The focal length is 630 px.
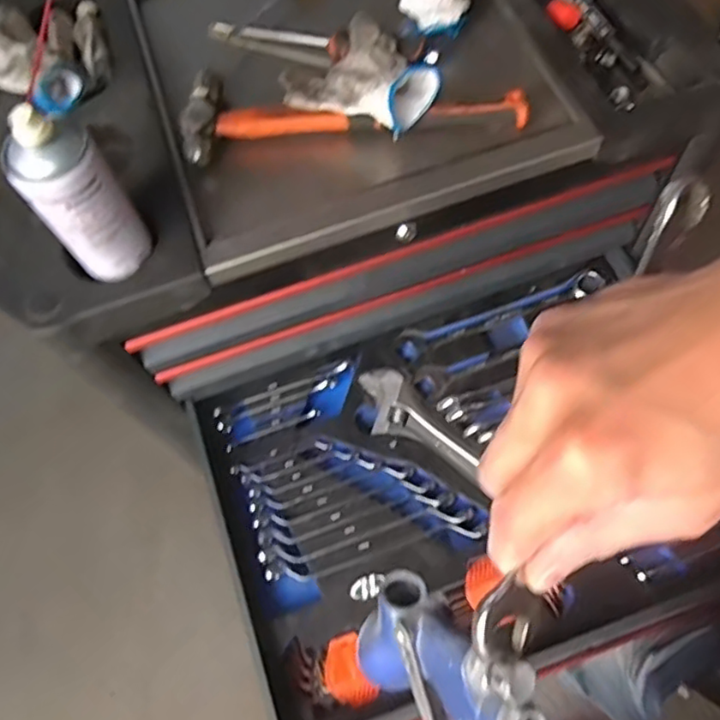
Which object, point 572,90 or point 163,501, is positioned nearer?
point 572,90

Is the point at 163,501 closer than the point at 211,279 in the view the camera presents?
No

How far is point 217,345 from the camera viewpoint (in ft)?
2.245

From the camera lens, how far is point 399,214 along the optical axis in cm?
58.5

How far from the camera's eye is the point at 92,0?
0.722 m

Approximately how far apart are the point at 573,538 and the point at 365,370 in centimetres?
58.1

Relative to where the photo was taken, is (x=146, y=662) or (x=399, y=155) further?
(x=146, y=662)

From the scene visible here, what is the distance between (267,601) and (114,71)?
1.920ft

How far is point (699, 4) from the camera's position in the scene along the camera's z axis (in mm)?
1931

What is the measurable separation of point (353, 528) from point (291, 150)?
41.2 cm

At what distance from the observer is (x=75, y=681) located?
134.8cm

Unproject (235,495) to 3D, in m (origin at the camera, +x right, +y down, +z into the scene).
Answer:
(-0.144, 0.156, 0.732)

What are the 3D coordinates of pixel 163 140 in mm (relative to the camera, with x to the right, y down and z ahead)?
(-192, -215, 619)

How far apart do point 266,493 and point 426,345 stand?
268 mm

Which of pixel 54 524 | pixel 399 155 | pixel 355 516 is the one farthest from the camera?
pixel 54 524

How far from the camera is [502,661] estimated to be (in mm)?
222

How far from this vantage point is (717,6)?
1904 mm

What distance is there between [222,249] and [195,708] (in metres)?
1.145

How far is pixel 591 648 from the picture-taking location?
0.609 meters

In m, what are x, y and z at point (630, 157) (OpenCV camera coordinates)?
(0.259, -0.194, 0.606)

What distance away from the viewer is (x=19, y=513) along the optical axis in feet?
5.182

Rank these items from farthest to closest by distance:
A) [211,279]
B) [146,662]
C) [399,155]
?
1. [146,662]
2. [399,155]
3. [211,279]

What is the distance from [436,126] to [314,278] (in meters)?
0.187
